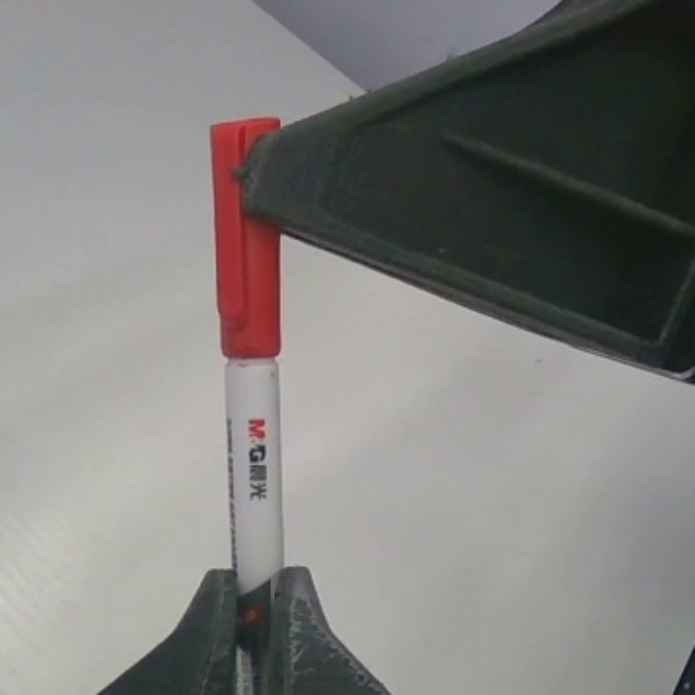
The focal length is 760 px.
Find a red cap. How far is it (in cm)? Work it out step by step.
Location: (248, 244)
Edge pixels: (217, 238), (279, 238)
Apparent size = 279 - 217 = 62 px
Physical size ≈ 1.1 cm
Depth = focal length × physical size / apparent size = 760 × 1.1 / 62 = 13.5 cm
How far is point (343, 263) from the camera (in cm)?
49.5
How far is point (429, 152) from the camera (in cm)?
13.0
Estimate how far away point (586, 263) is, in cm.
14.0
